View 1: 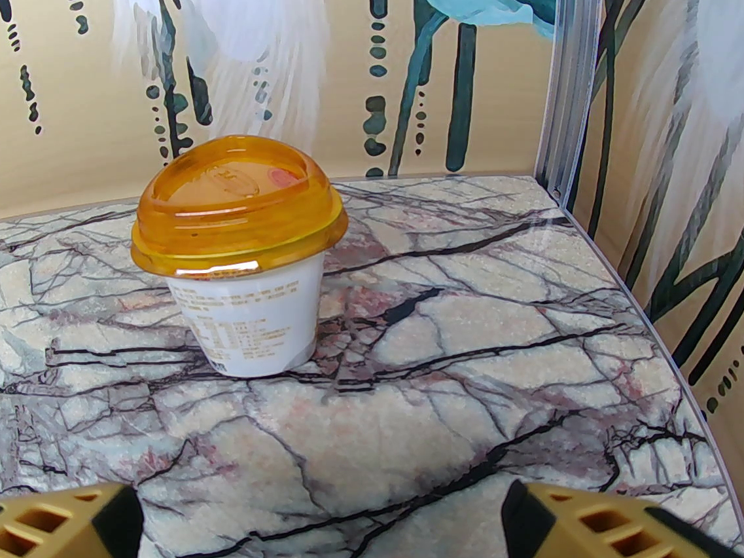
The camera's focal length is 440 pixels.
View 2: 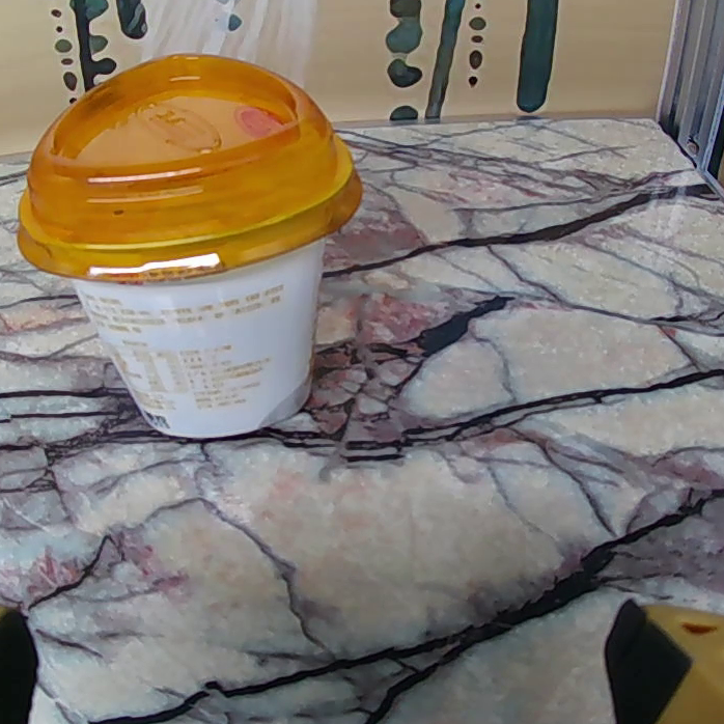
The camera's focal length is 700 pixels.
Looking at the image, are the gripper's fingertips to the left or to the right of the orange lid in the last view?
right
